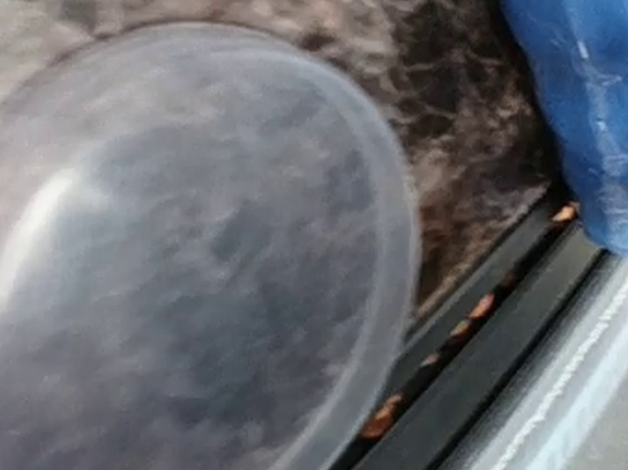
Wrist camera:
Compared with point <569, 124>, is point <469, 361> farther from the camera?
Yes.
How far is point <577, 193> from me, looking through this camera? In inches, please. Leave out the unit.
5
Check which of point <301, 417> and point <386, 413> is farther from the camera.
point <386, 413>
